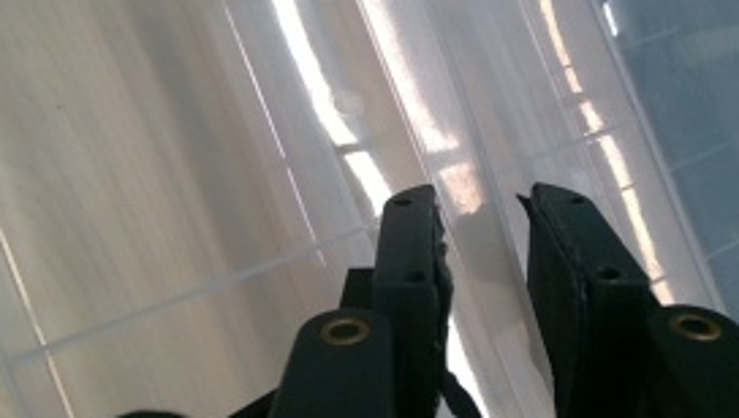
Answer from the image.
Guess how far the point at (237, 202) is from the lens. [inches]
around 10.5 inches
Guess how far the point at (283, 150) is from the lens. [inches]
around 10.8 inches
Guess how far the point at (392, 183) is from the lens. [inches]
around 11.3 inches
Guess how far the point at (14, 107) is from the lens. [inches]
around 9.8 inches
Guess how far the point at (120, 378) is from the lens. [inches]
around 9.6 inches
